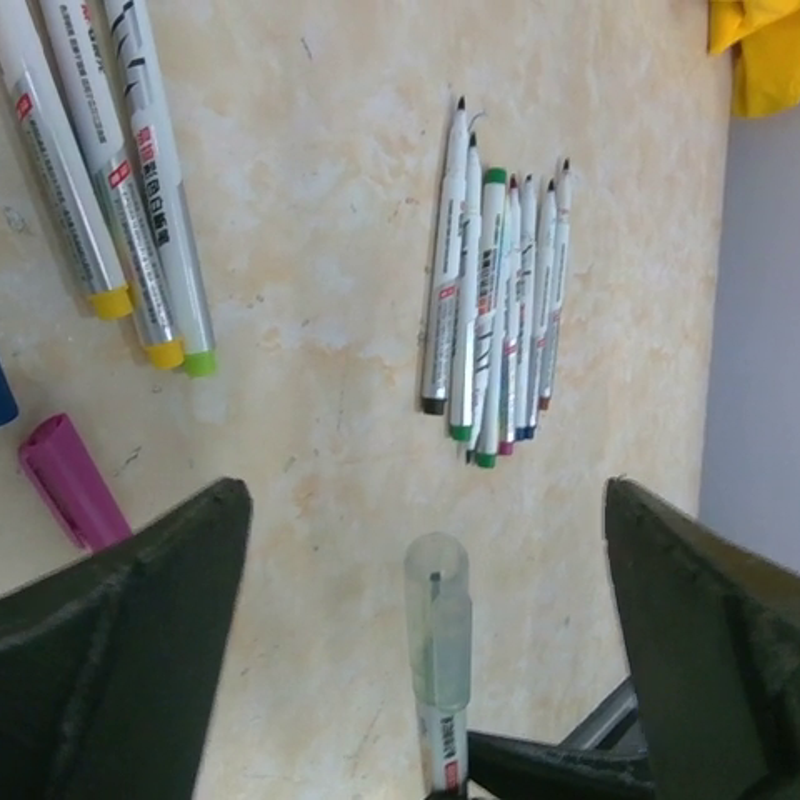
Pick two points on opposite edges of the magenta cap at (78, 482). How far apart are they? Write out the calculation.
Actual size ≈ 1.5 cm
Endpoints: (45, 502), (98, 472)
Apparent size = √((98 − 45)² + (502 − 472)²) = 61 px
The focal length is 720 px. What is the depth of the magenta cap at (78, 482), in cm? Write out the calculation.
Distance from the camera = focal length × actual size ÷ apparent size = 720 × 1.5 ÷ 61 = 17.7 cm
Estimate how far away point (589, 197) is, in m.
0.426
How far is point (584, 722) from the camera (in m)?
0.502
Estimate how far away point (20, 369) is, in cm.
17.5
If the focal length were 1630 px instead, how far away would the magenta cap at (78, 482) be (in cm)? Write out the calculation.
Distance from the camera = focal length × actual size ÷ apparent size = 1630 × 1.5 ÷ 61 = 40.1 cm
